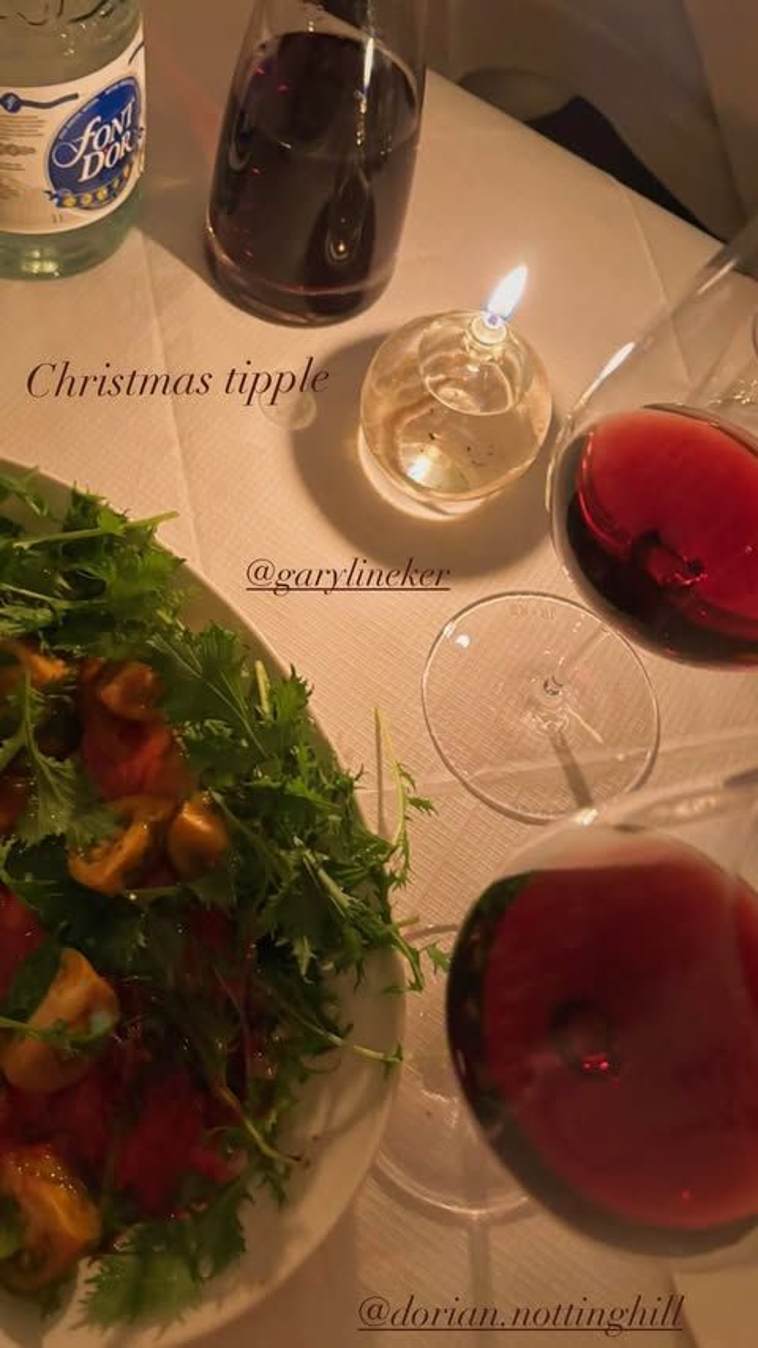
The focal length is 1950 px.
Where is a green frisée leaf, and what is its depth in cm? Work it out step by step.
Location: (168, 1263)
Endpoints: (87, 1318), (248, 1184)
Size in pixels = √((248 - 87)² + (1318 - 1184)²) = 209 px
True size ≈ 5.5 cm
Depth = focal length × true size / size in pixels = 1950 × 5.5 / 209 = 51.3 cm
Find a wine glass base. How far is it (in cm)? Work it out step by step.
Location: (439, 1122)
Endpoints: (411, 936), (458, 1217)
Size in pixels = √((458 - 411)² + (1217 - 936)²) = 285 px
True size ≈ 8.4 cm
Depth = focal length × true size / size in pixels = 1950 × 8.4 / 285 = 57.5 cm
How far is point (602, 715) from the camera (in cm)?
66.0
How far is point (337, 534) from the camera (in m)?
0.67
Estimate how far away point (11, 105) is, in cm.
60.8
